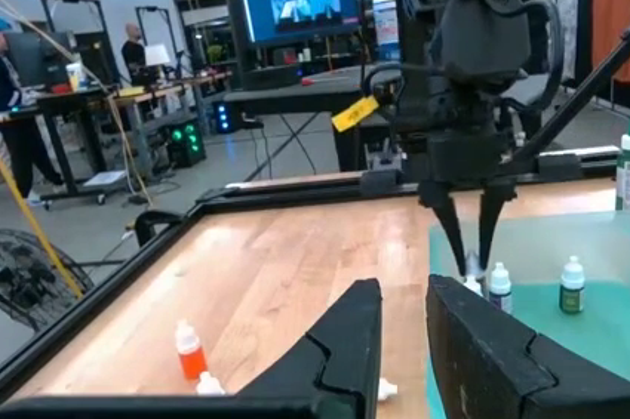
Operator: Would a sideways shift to the camera's left take the gripper away from or toward the white cap at pixel (572, 276)?
Robot: away from
Operator: Sliding the white cap at pixel (572, 276) away from the orange bottle at pixel (187, 338)? Push it left or right, as the camera sees it?
Robot: right
Operator: If the gripper closed right now aiming at the orange bottle at pixel (187, 338), on which side of the gripper, from the camera's view, would the orange bottle at pixel (187, 338) be left behind, right or left?
Robot: left
